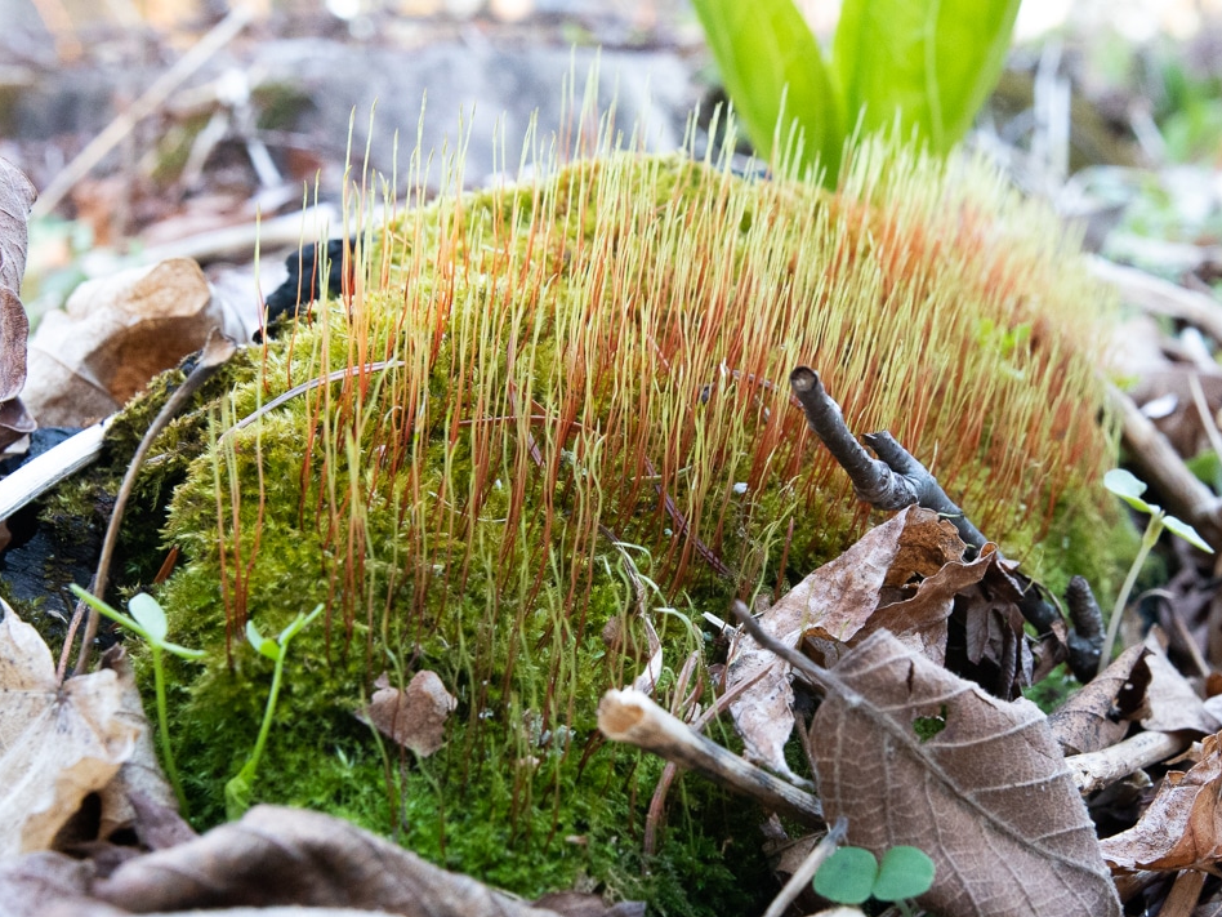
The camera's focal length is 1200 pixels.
<question>What's the minimum gripper opening that fits around the mossy rock?
A. 188mm
B. 120mm</question>
<answer>A</answer>
<question>closest to cam between the mossy rock and the green sprout located at (157,646)?
A. the mossy rock
B. the green sprout</question>
<answer>B</answer>
